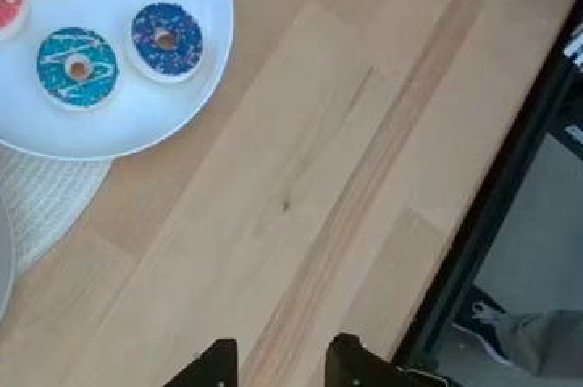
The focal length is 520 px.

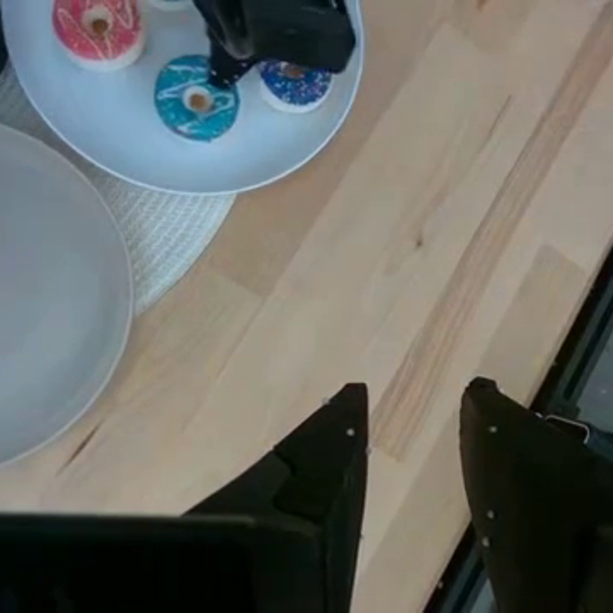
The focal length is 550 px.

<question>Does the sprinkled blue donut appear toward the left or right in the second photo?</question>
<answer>left</answer>
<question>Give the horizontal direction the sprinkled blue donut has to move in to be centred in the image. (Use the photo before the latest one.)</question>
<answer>right</answer>
